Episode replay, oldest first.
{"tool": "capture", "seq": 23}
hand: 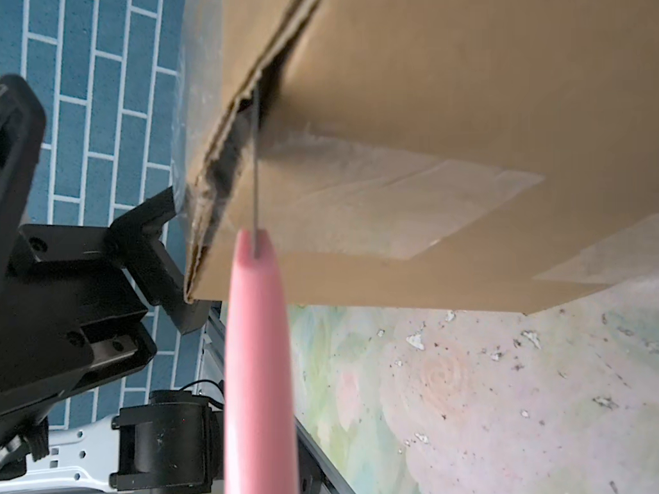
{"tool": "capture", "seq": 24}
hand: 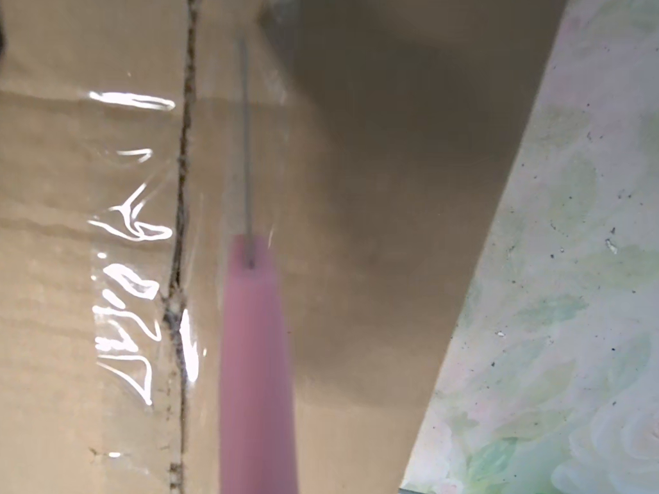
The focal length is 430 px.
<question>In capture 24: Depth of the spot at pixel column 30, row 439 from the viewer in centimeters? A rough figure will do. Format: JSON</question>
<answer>{"value_cm": 11}</answer>
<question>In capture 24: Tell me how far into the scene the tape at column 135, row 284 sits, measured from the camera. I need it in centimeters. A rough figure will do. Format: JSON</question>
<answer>{"value_cm": 10}</answer>
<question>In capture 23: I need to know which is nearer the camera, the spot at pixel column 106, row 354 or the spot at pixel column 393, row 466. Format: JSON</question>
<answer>{"value": "spot at pixel column 106, row 354"}</answer>
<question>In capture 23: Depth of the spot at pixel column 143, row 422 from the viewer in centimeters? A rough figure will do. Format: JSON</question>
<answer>{"value_cm": 34}</answer>
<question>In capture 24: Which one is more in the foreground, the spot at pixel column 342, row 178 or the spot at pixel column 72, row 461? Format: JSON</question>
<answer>{"value": "spot at pixel column 342, row 178"}</answer>
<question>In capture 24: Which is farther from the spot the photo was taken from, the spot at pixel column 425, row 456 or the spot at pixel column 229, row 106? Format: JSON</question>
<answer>{"value": "spot at pixel column 425, row 456"}</answer>
